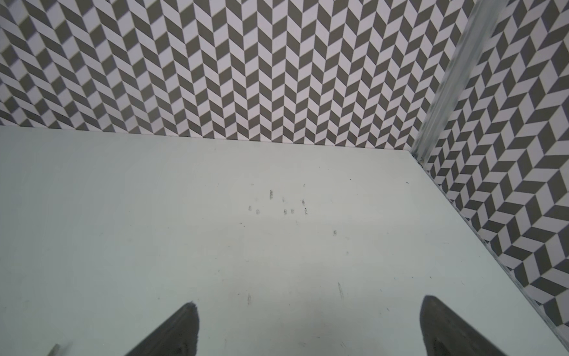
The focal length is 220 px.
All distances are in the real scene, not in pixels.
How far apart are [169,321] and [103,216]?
294 mm

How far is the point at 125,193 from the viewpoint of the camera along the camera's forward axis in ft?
1.099

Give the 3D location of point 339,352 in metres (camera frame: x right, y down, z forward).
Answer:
(0.050, 0.149, 0.184)

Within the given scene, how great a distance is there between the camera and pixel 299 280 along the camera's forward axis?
236 millimetres

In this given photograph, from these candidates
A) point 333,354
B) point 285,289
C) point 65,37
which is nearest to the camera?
point 333,354

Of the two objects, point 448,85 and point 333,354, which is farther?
point 448,85

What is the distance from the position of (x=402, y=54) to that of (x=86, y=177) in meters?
0.578

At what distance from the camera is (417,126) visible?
0.485 m

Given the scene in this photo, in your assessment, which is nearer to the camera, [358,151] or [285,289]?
[285,289]

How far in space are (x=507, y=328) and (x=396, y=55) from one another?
42.3 cm

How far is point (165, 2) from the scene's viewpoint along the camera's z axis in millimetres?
377

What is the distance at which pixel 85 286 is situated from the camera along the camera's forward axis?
227 millimetres

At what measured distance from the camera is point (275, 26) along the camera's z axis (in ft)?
1.274

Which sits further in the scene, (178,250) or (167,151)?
(167,151)

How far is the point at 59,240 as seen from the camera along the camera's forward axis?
0.885ft

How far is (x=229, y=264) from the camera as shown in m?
0.249

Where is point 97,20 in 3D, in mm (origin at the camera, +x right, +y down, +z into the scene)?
(-300, -237, 393)

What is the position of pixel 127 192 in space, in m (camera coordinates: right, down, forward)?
(-0.230, 0.021, 0.337)

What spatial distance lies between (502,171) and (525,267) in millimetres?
141

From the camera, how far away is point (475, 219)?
0.369 m

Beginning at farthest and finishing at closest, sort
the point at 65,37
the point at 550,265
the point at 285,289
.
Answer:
1. the point at 65,37
2. the point at 550,265
3. the point at 285,289

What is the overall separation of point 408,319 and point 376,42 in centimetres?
41.9

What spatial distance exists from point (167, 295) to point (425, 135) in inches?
21.71
